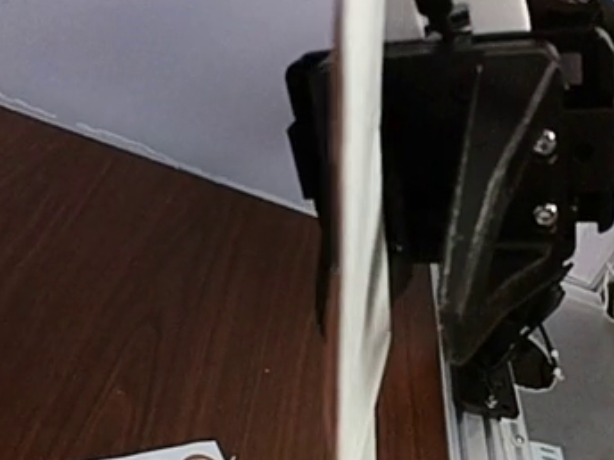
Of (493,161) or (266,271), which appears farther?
(266,271)

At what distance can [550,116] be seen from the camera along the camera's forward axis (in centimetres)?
13.4

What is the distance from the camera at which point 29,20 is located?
0.687m

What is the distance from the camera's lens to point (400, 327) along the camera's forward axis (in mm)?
614

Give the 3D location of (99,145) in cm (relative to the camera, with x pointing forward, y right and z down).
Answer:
(69.2, -25.1, -10.1)

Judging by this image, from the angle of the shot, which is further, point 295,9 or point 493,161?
point 295,9

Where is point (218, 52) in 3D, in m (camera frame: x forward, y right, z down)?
(0.688, -0.106, -0.210)

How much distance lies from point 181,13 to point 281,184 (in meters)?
0.243

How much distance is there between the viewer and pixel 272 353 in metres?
0.526

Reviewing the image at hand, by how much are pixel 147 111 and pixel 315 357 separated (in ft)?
1.290

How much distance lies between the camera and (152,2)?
2.176 feet

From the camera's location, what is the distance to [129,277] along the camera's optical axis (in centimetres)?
53.9

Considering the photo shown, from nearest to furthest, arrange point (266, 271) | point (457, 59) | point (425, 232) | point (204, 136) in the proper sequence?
point (457, 59), point (425, 232), point (266, 271), point (204, 136)

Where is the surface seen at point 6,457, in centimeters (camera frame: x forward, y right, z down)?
(35.6, -20.5, 15.5)

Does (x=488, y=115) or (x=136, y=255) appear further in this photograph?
(x=136, y=255)

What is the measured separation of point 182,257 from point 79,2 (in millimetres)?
354

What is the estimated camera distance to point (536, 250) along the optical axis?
0.508ft

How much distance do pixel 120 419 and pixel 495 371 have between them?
1.202ft

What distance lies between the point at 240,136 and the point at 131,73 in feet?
0.524

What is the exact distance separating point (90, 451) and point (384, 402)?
25.8 centimetres

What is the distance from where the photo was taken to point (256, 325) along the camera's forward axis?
546mm

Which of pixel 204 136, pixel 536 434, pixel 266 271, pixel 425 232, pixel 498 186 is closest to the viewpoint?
pixel 498 186

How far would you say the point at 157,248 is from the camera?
58.5cm
